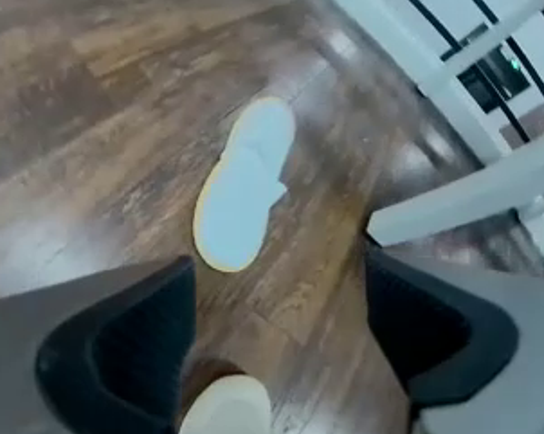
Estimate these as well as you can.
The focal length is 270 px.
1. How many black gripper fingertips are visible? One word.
Two
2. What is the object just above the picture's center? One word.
Slipper
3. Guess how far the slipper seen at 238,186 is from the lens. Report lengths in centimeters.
42.8 cm from the camera.
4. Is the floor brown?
Yes, the floor is brown.
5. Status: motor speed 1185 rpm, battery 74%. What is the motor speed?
The motor speed is 1185 rpm.
